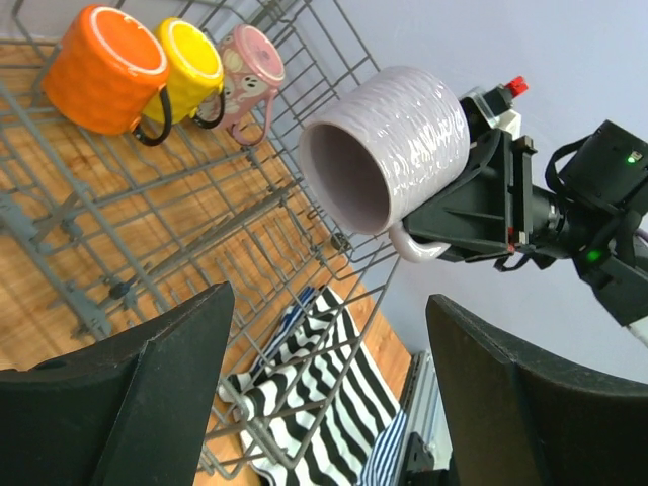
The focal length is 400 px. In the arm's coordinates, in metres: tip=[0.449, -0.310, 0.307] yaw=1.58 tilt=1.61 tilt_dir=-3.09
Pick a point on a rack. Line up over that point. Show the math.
Rack: at (210, 191)
Where the gripper would land: (47, 445)
Offset right in the picture ~ 0.045 m
Offset up in the picture ~ 0.329 m
Picture right, in the arm's axes = (cos(yaw), sin(yaw)) = (cos(1.58), sin(1.58)) = (-0.009, 1.000)
Picture up, in the arm's axes = (-sin(yaw), cos(yaw)) = (-1.000, -0.009)
Move = offset right * picture right + offset up * picture up = 0.045 * (-0.009, 1.000) + 0.329 * (-1.000, -0.009) = (-0.329, 0.042) m
New position = tip + move = (0.449, -0.310) + (-0.329, 0.042) = (0.120, -0.268) m
Length of the move = sqrt((-0.329)**2 + 0.042**2) = 0.332 m
Lined up already (within 0.02 m)? 0.332 >= 0.02, so no
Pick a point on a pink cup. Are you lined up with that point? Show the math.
Pink cup: at (253, 63)
Where the gripper would land: (47, 445)
Offset right in the picture ~ -0.014 m (measured parallel to the ground, though from here the point appears right of the landing spot)
Offset up in the picture ~ 0.394 m
Picture right, in the arm's axes = (cos(yaw), sin(yaw)) = (cos(1.58), sin(1.58)) = (-0.009, 1.000)
Picture up, in the arm's axes = (-sin(yaw), cos(yaw)) = (-1.000, -0.009)
Move = offset right * picture right + offset up * picture up = -0.014 * (-0.009, 1.000) + 0.394 * (-1.000, -0.009) = (-0.394, -0.018) m
New position = tip + move = (0.449, -0.310) + (-0.394, -0.018) = (0.055, -0.328) m
Length of the move = sqrt((-0.394)**2 + (-0.018)**2) = 0.394 m
Lined up (within 0.02 m)? 0.394 >= 0.02, so no
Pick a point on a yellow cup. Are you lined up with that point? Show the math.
Yellow cup: at (194, 60)
Where the gripper would land: (47, 445)
Offset right in the picture ~ -0.067 m (measured parallel to the ground, though from here the point appears right of the landing spot)
Offset up in the picture ~ 0.351 m
Picture right, in the arm's axes = (cos(yaw), sin(yaw)) = (cos(1.58), sin(1.58)) = (-0.009, 1.000)
Picture up, in the arm's axes = (-sin(yaw), cos(yaw)) = (-1.000, -0.009)
Move = offset right * picture right + offset up * picture up = -0.067 * (-0.009, 1.000) + 0.351 * (-1.000, -0.009) = (-0.350, -0.070) m
New position = tip + move = (0.449, -0.310) + (-0.350, -0.070) = (0.099, -0.380) m
Length of the move = sqrt((-0.350)**2 + (-0.070)**2) = 0.357 m
Lined up (within 0.02 m)? 0.357 >= 0.02, so no
